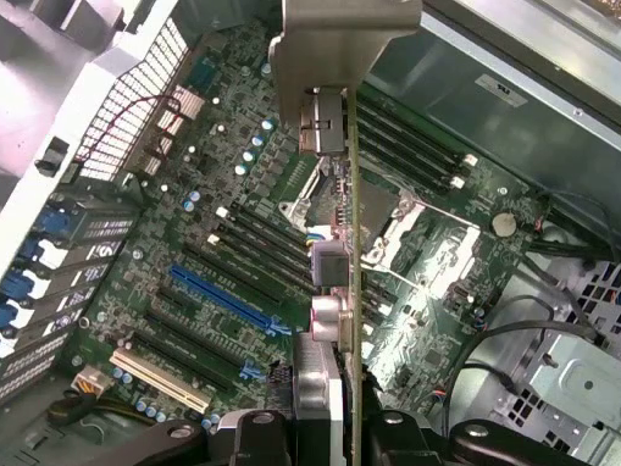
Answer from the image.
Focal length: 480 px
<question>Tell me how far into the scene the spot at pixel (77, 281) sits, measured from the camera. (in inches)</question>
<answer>I'd say 12.9in.</answer>
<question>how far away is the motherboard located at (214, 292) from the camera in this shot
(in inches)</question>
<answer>14.9in.</answer>
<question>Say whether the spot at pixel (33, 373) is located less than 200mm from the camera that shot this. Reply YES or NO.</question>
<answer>NO</answer>
